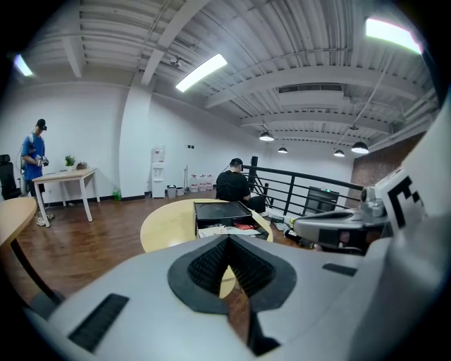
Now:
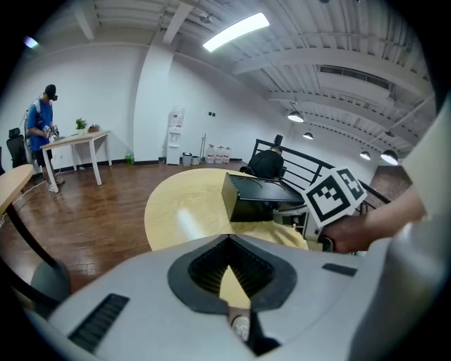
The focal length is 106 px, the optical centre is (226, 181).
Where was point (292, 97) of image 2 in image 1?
[260, 120]
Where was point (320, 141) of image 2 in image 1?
[295, 152]
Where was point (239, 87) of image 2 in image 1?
[213, 119]
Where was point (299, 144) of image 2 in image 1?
[277, 159]
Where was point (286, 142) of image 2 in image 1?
[263, 161]
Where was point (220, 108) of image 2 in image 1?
[198, 141]
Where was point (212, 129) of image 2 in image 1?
[192, 160]
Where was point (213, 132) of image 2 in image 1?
[193, 163]
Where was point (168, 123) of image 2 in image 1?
[151, 159]
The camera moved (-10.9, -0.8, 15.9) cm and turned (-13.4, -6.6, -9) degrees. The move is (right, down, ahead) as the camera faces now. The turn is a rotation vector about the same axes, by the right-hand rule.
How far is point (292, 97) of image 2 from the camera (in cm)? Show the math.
Same point in image 1: (260, 120)
Lens distortion: too large to triangulate
Depth by eye ≈ 258.4 cm
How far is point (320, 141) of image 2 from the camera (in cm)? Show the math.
Same point in image 1: (295, 152)
Lens distortion: too large to triangulate
Depth by eye ≈ 398.6 cm
